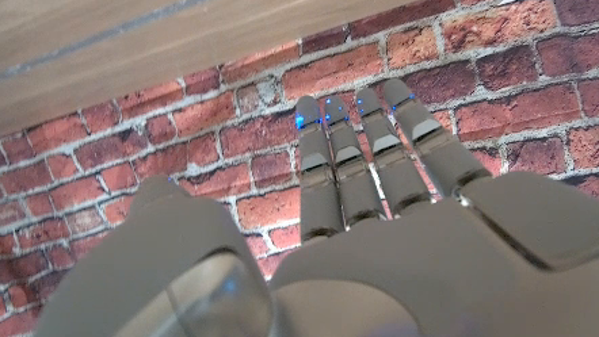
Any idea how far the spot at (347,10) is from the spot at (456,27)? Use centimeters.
About 18.9cm.

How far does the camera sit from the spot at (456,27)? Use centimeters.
Roughly 48.1cm.

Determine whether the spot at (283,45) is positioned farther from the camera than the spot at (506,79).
Yes

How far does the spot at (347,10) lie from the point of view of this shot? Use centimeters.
Around 46.9cm.

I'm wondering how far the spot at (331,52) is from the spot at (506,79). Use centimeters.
Around 29.8cm.

